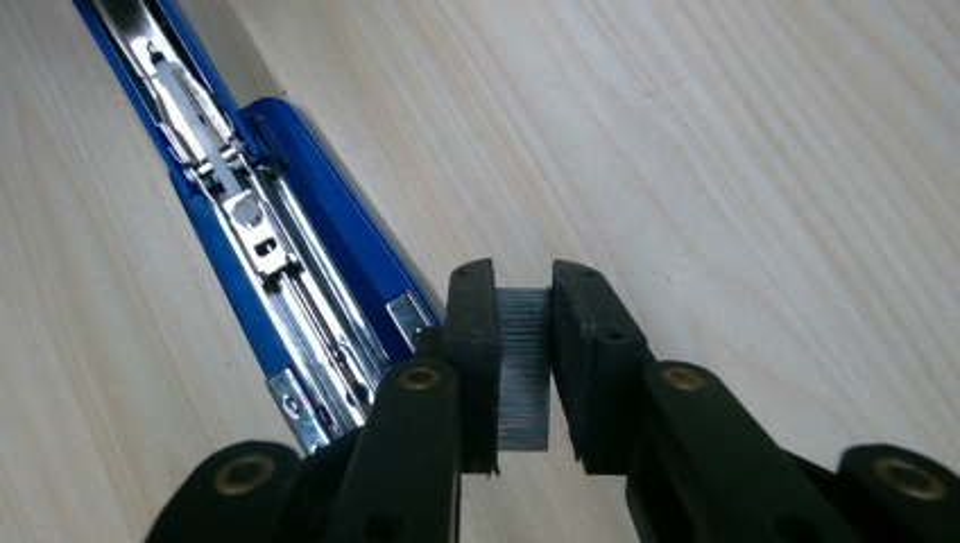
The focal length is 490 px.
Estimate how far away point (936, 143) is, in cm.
16.7
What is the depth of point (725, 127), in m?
0.17
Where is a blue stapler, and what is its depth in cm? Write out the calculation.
Pixel: (331, 308)
Endpoints: (194, 225), (328, 158)
Size in pixels = sqrt((328 - 194)^2 + (225 - 158)^2) = 150 px
Actual size: about 4.8 cm
Distance = focal length * actual size / size in pixels = 490 * 4.8 / 150 = 15.7 cm
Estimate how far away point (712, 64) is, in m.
0.17
